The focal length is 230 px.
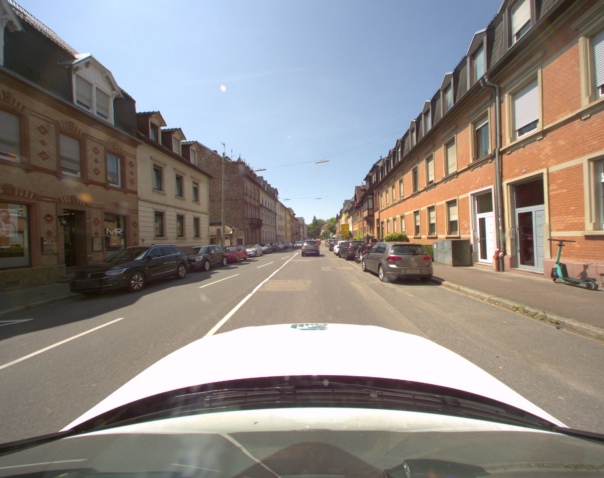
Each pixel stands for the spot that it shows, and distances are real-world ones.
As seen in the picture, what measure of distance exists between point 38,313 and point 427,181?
62.0ft

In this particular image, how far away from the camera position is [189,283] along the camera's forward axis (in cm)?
971

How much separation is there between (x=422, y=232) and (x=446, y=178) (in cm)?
462

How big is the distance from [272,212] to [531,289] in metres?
49.1

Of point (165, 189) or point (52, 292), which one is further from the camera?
point (165, 189)

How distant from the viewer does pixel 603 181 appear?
5827mm

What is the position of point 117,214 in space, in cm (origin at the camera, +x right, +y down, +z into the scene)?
(-1052, -128, 1258)

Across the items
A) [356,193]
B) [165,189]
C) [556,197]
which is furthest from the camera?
[356,193]

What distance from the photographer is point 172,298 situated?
6.86 meters

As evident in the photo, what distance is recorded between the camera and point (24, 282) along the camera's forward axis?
8506 mm

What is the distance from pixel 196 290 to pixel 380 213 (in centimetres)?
2447

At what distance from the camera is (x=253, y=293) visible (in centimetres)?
698

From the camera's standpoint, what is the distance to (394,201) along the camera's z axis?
23.2 meters

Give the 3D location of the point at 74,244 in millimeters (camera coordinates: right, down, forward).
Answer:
(-11183, 315, 10907)

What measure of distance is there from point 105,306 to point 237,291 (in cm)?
358

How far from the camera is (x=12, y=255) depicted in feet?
28.9

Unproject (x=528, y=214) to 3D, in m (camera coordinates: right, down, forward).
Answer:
(8.26, -0.86, 8.41)

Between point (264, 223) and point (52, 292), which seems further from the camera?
point (264, 223)

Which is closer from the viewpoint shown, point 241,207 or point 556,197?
point 556,197

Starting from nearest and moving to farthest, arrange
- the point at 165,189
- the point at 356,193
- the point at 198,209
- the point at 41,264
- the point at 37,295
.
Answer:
the point at 37,295, the point at 41,264, the point at 165,189, the point at 198,209, the point at 356,193

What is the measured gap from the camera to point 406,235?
63.8ft

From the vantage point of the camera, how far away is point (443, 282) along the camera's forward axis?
7.60 m

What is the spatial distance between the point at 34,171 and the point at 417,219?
21106mm
